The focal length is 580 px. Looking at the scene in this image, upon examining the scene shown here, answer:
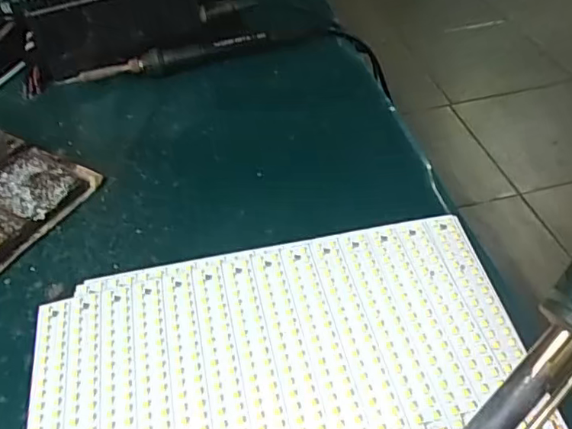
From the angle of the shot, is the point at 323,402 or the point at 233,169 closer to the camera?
the point at 323,402

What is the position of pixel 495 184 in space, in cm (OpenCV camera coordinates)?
(51.2, -7.4, 141.7)

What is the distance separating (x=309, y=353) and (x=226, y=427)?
0.184 feet

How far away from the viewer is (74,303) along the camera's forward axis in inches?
13.27

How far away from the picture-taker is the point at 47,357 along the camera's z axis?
31.3 centimetres

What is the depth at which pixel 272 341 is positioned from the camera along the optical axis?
12.11 inches

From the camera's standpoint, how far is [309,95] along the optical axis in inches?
18.86

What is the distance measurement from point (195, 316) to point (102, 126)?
0.740 feet

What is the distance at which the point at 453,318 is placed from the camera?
0.309 metres

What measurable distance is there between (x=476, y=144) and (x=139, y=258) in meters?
1.331

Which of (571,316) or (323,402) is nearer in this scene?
(571,316)

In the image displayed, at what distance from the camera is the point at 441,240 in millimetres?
350

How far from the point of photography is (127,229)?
1.299 feet

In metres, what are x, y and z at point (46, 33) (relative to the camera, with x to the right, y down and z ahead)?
(-0.203, -0.153, 0.492)

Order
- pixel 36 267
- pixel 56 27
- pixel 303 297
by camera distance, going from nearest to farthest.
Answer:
1. pixel 303 297
2. pixel 36 267
3. pixel 56 27

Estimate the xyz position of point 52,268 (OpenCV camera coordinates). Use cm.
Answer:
(-15.2, 3.5, 37.5)

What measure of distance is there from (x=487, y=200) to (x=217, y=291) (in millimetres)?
1161

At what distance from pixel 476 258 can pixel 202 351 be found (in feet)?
0.540

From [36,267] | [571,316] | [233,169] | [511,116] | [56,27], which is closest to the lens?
[571,316]

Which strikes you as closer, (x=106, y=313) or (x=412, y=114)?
(x=106, y=313)

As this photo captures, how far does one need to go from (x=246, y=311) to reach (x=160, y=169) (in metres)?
0.162

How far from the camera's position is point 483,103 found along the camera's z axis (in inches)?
63.89

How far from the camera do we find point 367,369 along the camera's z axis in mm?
292
